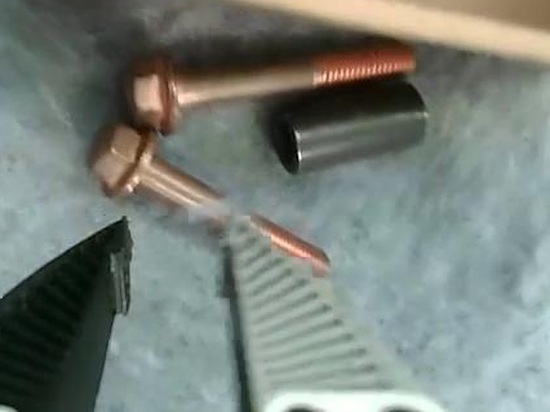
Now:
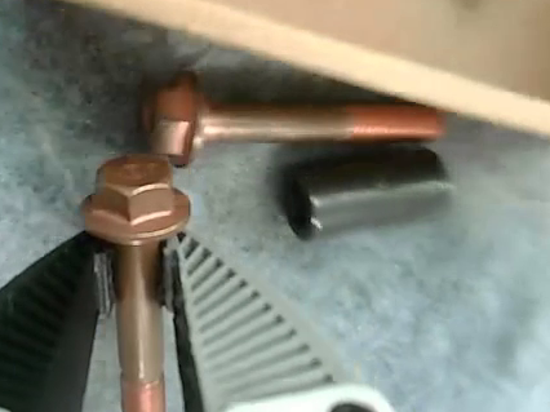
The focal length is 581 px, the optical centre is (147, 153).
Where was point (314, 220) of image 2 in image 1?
[299, 154]
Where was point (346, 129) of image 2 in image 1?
[323, 68]
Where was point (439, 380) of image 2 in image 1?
[441, 307]
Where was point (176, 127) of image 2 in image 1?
moved
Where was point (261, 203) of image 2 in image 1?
[250, 143]
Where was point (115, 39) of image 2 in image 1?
out of view
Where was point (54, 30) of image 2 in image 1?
out of view
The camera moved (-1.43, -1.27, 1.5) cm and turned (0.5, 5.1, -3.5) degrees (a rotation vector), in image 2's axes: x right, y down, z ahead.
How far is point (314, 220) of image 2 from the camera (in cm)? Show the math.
Match in image 1: (299, 154)
Lens distortion: small
With the camera's turn undone = (299, 154) rotated by (-0.5, -5.1, 3.5) degrees = (244, 167)
Parallax in x = 244 − 314 = -70 px
Pixels from centre = 244 − 147 = 97 px
Depth = (focal length × move right − pixels from centre × move ahead) / parallax = (581 × (-1.43) − 97 × 1.5) / (-70) = (-830.83 − 145.5) / (-70) = -976.33 / (-70) = 13.9 cm
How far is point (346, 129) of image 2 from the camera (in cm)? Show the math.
Match in image 1: (323, 68)
Lens distortion: small
With the camera's turn undone = (323, 68) rotated by (-0.5, -5.1, 3.5) degrees = (272, 84)
Parallax in x = 272 − 346 = -74 px
Pixels from centre = 272 − 147 = 125 px
Depth = (focal length × move right − pixels from centre × move ahead) / parallax = (581 × (-1.43) − 125 × 1.5) / (-74) = (-830.83 − 187.5) / (-74) = -1018.33 / (-74) = 13.8 cm
